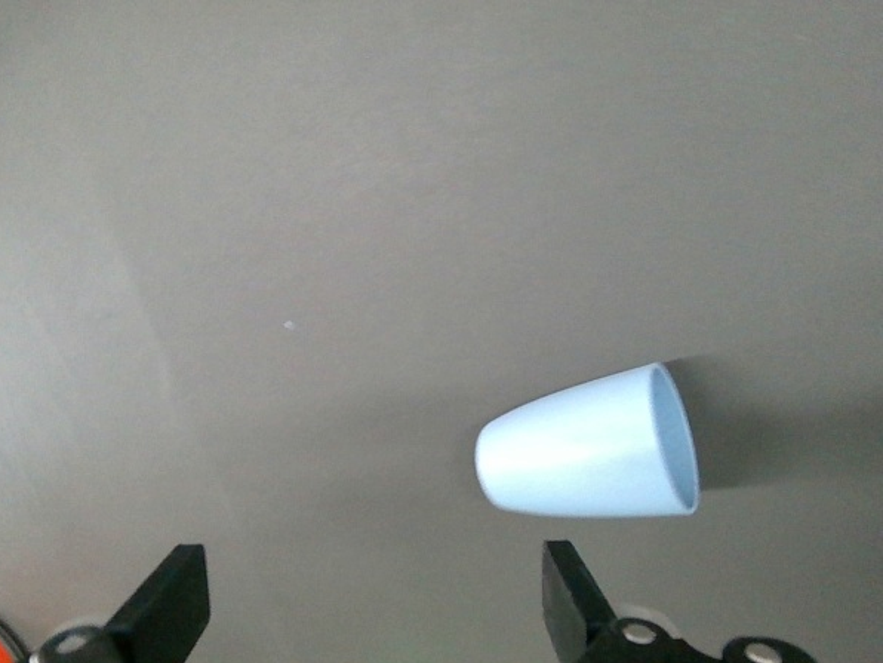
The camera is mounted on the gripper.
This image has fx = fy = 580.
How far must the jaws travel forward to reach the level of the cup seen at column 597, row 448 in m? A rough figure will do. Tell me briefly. About 0.12 meters along the axis.
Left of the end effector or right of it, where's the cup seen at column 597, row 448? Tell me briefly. Right, judging by the image.
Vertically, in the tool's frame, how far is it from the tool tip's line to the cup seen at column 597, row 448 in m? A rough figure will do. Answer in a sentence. I'd say 0.01 meters up.
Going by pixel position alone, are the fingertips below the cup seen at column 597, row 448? Yes.
